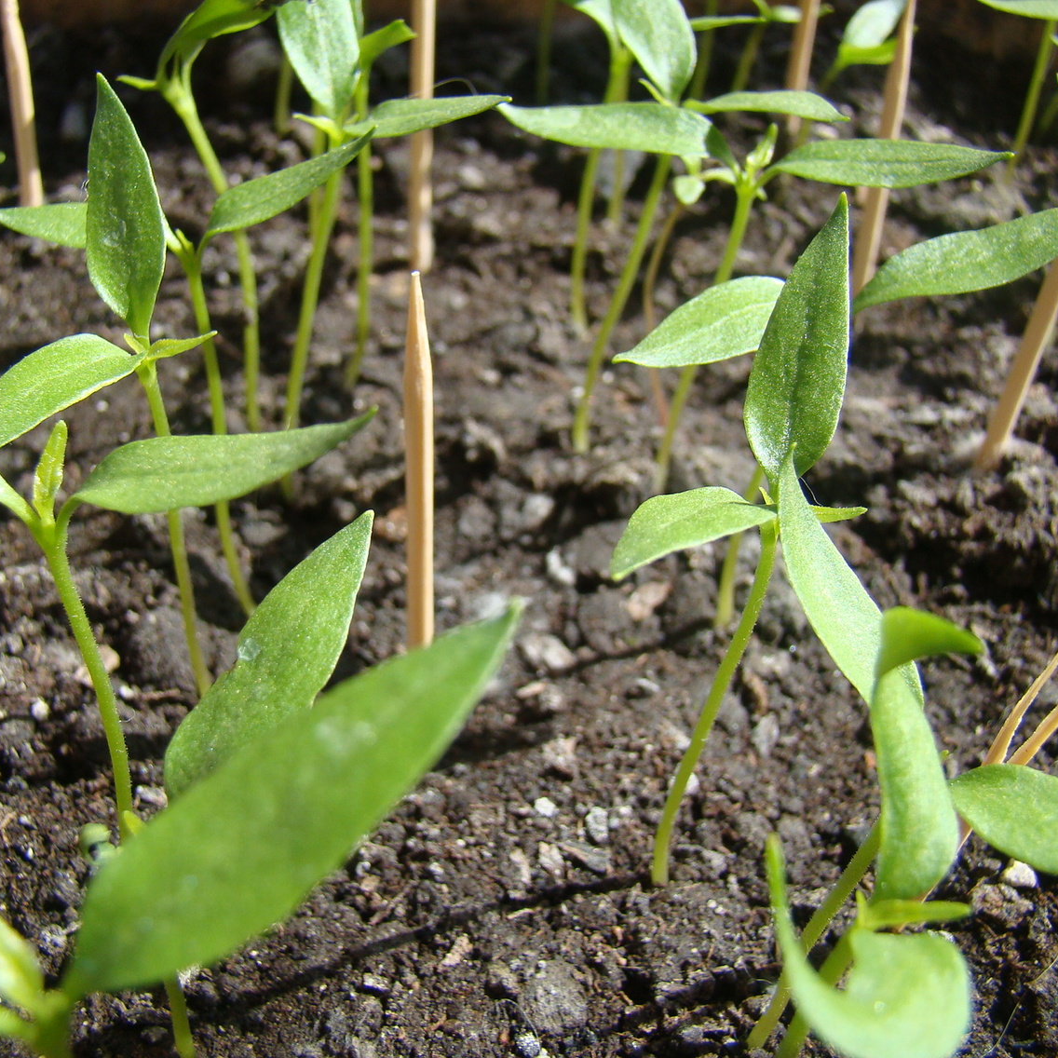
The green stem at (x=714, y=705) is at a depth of 0.14 m.
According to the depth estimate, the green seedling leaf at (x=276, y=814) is 0.09 m from the camera.
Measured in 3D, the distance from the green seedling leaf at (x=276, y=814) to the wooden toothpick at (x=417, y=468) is 0.07 m.
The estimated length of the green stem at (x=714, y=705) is 0.04 m.
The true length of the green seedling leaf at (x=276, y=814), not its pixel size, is 0.04 m.
